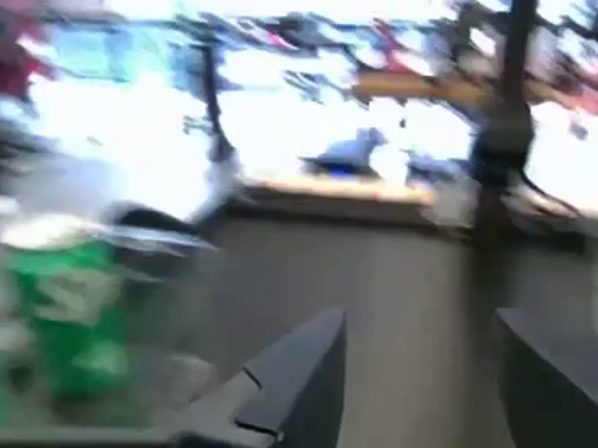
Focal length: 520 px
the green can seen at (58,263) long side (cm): 13.6
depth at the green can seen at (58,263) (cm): 34.0
